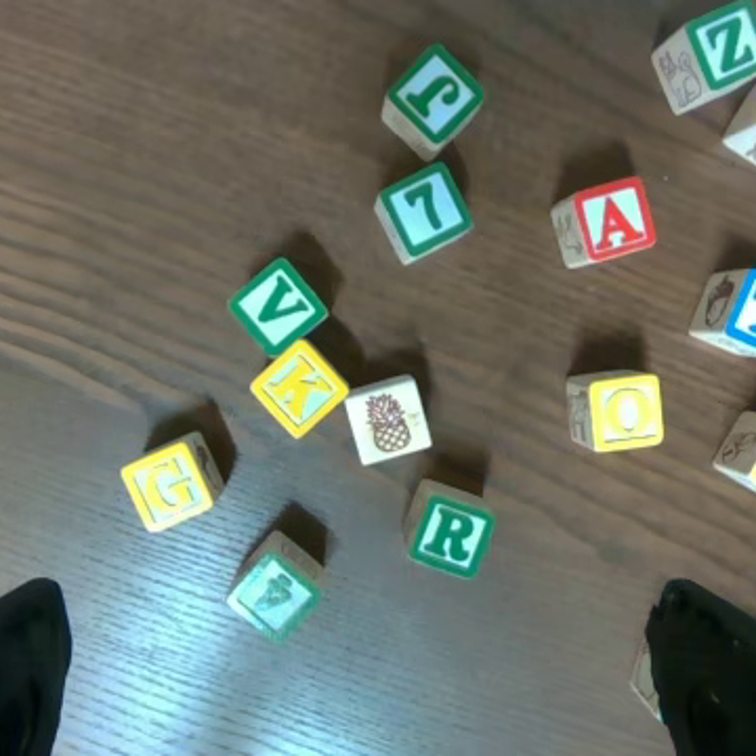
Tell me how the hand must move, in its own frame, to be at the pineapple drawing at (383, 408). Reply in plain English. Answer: Go 1.3 cm to the right, 6.2 cm down and 17.6 cm forward.
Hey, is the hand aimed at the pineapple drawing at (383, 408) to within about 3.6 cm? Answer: No.
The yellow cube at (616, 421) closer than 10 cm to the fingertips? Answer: No.
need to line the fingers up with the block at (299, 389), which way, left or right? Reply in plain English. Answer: Pretty sure it's left.
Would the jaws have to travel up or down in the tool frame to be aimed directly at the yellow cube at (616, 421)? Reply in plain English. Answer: In gripper coordinates, the vertical direction toward the yellow cube at (616, 421) is down.
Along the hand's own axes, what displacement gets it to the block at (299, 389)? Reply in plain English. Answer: In the end effector's own frame, reaching the block at (299, 389) takes a move of 2.1 cm to the left, 5.5 cm down and 17.8 cm forward.
